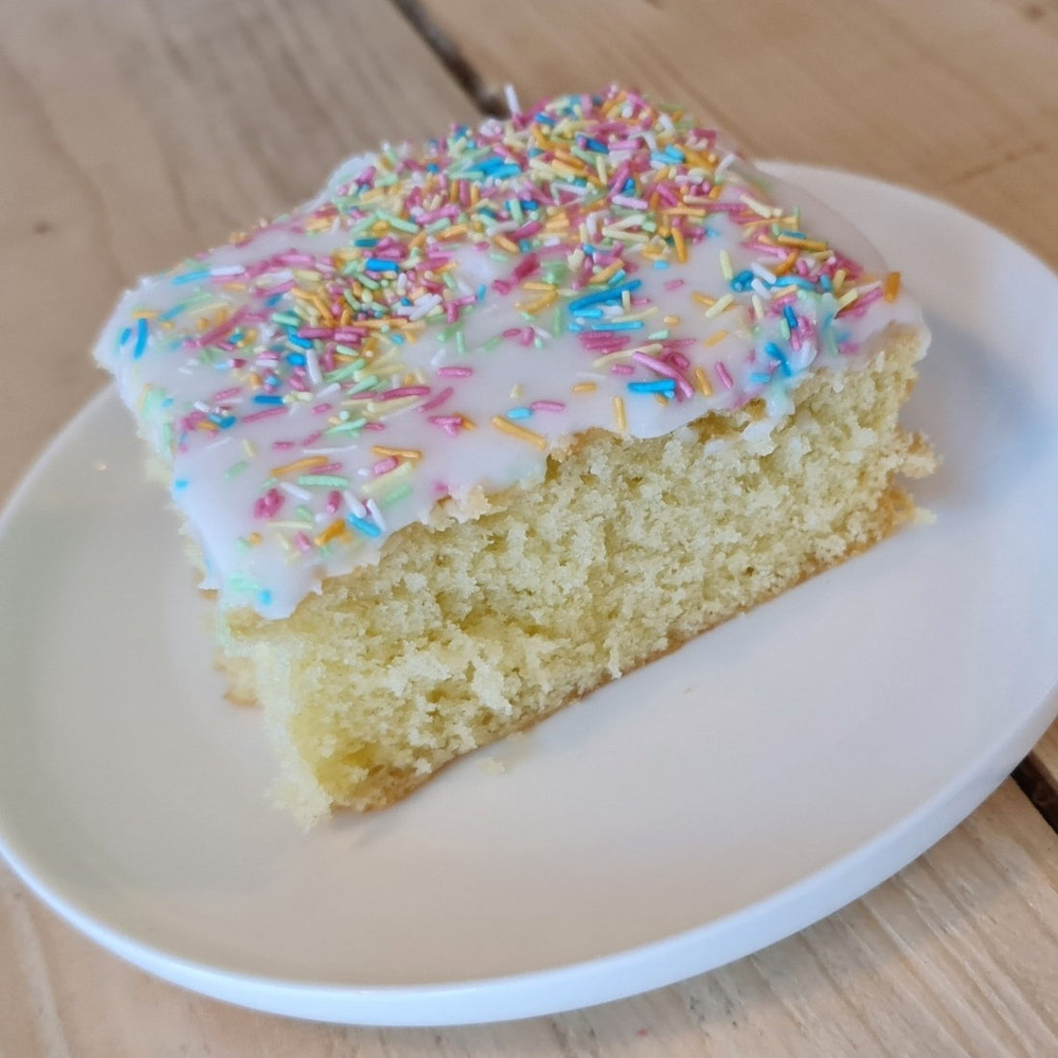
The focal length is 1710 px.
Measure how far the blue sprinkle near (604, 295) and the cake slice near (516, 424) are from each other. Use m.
Roughly 0.019 metres.
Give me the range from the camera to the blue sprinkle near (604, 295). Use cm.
The camera is 18.2 centimetres from the blue sprinkle near (604, 295).
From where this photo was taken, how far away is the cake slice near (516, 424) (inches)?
6.8 inches from the camera.
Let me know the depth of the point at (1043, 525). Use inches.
Close to 7.3 inches.
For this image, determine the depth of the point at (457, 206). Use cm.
The camera is 20.0 centimetres from the point at (457, 206).
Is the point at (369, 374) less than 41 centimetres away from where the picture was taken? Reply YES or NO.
YES
